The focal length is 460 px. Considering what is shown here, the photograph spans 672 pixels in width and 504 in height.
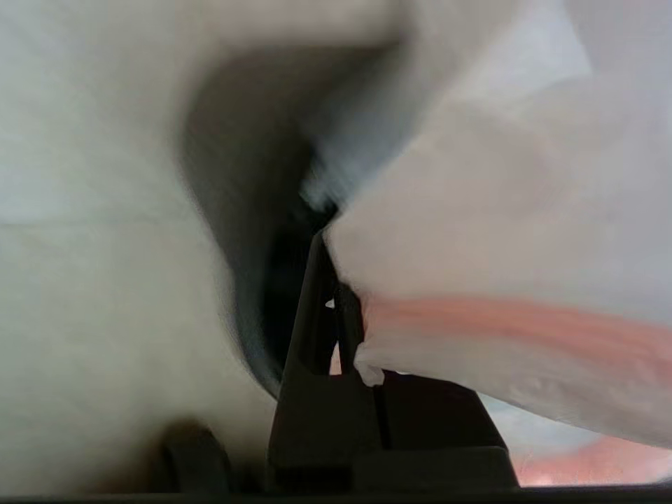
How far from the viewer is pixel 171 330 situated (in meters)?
0.507

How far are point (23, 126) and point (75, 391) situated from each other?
286mm

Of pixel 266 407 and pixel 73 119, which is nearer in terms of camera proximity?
pixel 73 119

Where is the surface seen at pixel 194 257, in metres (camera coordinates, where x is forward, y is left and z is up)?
(0.482, 0.152, -0.006)

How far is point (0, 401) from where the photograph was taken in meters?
0.437

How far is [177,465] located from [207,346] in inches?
5.33

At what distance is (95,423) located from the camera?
0.503m

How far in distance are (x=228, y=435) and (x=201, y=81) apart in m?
0.462

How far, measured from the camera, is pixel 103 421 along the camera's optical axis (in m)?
0.508

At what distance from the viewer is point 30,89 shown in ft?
1.116

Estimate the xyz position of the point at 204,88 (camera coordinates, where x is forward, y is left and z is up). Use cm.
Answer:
(41.1, 12.1, 15.0)

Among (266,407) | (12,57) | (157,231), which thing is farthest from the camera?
(266,407)

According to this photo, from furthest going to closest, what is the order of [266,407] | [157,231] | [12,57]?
1. [266,407]
2. [157,231]
3. [12,57]

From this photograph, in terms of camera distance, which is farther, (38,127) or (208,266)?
(208,266)

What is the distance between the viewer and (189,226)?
18.22 inches

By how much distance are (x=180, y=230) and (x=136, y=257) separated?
52 mm

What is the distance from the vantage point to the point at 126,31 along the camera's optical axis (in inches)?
14.09

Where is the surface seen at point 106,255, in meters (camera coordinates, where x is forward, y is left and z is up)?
(0.430, 0.225, -0.004)

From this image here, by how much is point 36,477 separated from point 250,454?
0.875 feet

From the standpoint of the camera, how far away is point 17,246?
38.5cm

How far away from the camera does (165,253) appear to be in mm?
462

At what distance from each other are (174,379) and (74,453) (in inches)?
5.40
